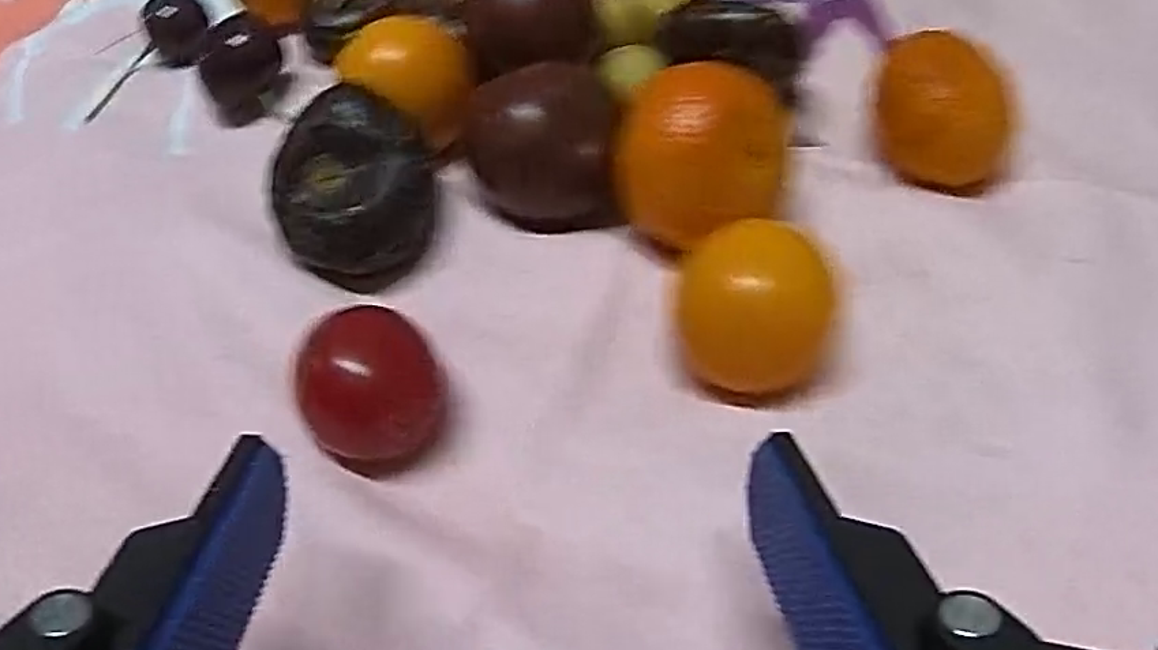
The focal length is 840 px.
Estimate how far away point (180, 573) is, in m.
0.080
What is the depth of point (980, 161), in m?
0.198
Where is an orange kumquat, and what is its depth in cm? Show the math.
Pixel: (752, 305)
Opposite edges: (755, 220), (755, 402)
Size in pixels = 402 − 220 = 182 px
Actual size ≈ 3.7 cm
Depth = focal length × actual size ÷ size in pixels = 840 × 3.7 ÷ 182 = 17.1 cm
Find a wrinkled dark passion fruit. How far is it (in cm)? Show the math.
Pixel: (358, 186)
Opposite edges: (311, 273), (402, 111)
Size in pixels = √((402 − 311)² + (273 − 111)²) = 186 px
Actual size ≈ 4.4 cm
Depth = focal length × actual size ÷ size in pixels = 840 × 4.4 ÷ 186 = 19.9 cm
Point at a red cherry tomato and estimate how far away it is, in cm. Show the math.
Pixel: (371, 386)
Opposite edges: (329, 313), (410, 466)
Size in pixels = √((410 − 329)² + (466 − 313)²) = 173 px
Actual size ≈ 3.4 cm
Depth = focal length × actual size ÷ size in pixels = 840 × 3.4 ÷ 173 = 16.5 cm
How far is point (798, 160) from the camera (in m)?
0.221
